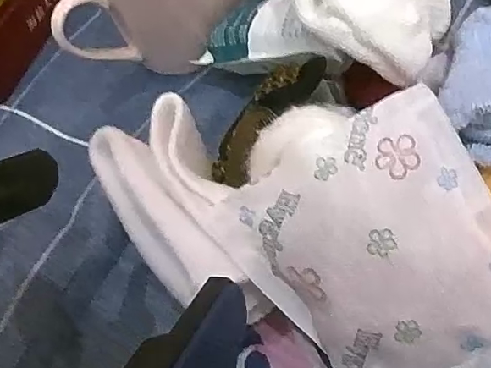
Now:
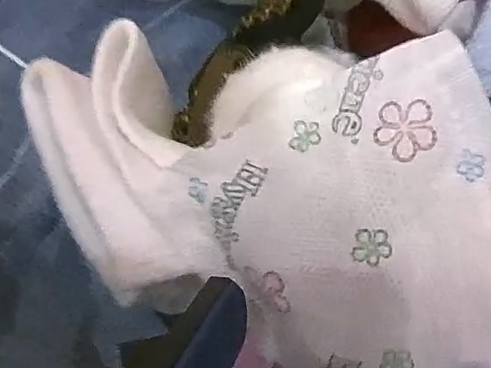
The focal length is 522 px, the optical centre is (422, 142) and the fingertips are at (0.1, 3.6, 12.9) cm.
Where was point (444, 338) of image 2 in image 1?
[442, 310]
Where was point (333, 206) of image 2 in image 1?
[351, 217]
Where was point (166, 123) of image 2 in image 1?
[208, 172]
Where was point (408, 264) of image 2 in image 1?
[410, 254]
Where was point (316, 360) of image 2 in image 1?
[346, 336]
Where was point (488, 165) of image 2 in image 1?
[460, 178]
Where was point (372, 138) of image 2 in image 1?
[374, 164]
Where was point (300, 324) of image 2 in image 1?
[332, 307]
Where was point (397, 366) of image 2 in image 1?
[408, 335]
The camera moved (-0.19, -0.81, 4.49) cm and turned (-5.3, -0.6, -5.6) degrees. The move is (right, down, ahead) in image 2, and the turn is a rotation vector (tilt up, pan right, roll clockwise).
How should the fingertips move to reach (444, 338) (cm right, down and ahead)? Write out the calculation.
Match in image 1: (442, 310)
Lens distortion: significant, but it mostly cancels in the depth
Without the rotation = (442, 310) rotated by (5.3, 0.6, 5.6) degrees = (433, 260)
Disparity in y = 260 - 338 = -78 px
Pixels from centre = 260 - 142 = 118 px
Depth = (focal length * move down - pixels from centre * move ahead) / disparity = (522 * (-0.81) - 118 * 4.49) / (-78) = (-422.82 - 529.82) / (-78) = -952.64 / (-78) = 12.2 cm
Right of the camera ~ 0.5 cm
Down from the camera ~ 4.8 cm
Offset = (right, down, depth) - fingertips = (0.5, 4.8, 12.2) - (0.1, 3.6, 12.9) = (0.4, 1.2, -0.7) cm
Between the fingers? yes
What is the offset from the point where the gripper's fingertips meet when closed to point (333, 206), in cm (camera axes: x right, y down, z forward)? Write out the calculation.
Match in image 1: (351, 217)
Lens distortion: small
Without the rotation = (351, 217) rotated by (5.3, 0.6, 5.6) degrees = (353, 161)
Disparity in y = 161 - 206 = -45 px
Pixels from centre = 161 - 142 = 19 px
Depth = (focal length * move down - pixels from centre * move ahead) / disparity = (522 * (-0.81) - 19 * 4.49) / (-45) = (-422.82 - 85.31) / (-45) = -508.13 / (-45) = 11.3 cm
Right of the camera = (x - centre x) * depth / focal length = (333 - 422) * 11.3 / 522 = -1.9 cm
Down from the camera = (y - centre y) * depth / focal length = (206 - 142) * 11.3 / 522 = 1.4 cm
Offset = (right, down, depth) - fingertips = (-1.9, 1.4, 11.3) - (0.1, 3.6, 12.9) = (-2.0, -2.2, -1.6) cm
Between the fingers? no
